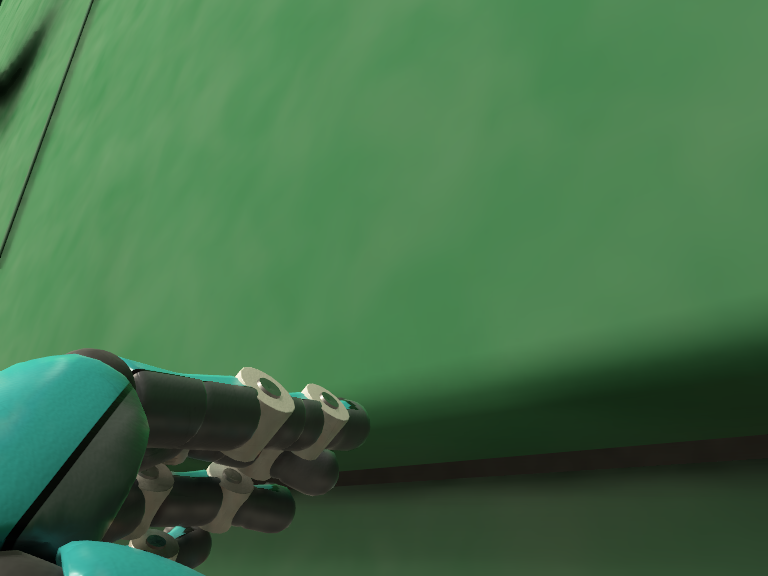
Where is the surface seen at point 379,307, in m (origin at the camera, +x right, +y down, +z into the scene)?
(-0.001, 0.005, 0.181)

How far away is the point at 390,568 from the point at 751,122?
6.31 inches

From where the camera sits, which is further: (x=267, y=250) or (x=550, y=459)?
(x=550, y=459)

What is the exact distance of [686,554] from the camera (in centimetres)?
16.0

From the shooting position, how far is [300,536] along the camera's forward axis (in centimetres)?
25.6

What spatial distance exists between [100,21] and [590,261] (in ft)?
1.745

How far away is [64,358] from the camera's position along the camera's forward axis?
0.265ft

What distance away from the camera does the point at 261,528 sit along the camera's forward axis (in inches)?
5.34

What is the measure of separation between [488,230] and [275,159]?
0.114 meters

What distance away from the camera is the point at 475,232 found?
0.165 meters

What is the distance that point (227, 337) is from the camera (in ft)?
0.759

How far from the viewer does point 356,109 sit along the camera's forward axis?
225 mm

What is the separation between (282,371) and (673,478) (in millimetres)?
103

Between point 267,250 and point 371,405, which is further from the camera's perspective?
point 267,250

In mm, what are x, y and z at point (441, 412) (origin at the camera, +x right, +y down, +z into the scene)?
(13, 28, 162)

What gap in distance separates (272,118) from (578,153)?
0.477 feet

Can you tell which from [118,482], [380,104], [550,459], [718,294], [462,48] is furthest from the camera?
[550,459]

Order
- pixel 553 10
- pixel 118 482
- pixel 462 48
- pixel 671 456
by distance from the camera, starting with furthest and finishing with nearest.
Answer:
pixel 671 456, pixel 462 48, pixel 553 10, pixel 118 482

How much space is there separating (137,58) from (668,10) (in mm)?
366

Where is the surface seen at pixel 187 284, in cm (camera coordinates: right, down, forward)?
(-7.2, -0.1, 26.8)

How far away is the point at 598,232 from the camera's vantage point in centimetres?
14.0

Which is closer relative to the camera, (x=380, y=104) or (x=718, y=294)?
(x=718, y=294)

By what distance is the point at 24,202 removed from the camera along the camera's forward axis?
522 millimetres
